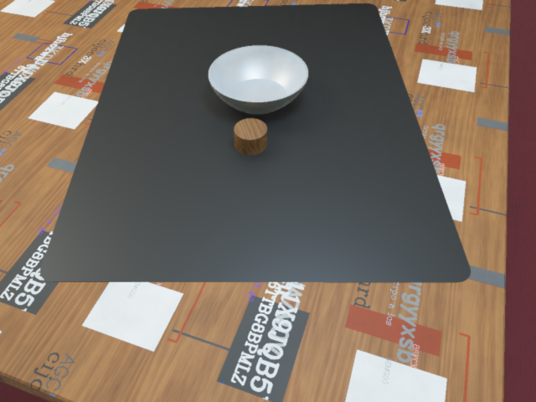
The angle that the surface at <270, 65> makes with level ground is 52°.
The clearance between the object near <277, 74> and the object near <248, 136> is 1.6 cm.
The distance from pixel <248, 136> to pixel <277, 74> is 16.1 cm.
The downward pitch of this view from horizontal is 48°.
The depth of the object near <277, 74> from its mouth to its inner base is 3.8 cm.
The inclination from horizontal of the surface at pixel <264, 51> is 72°.
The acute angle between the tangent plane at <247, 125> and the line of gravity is 90°.
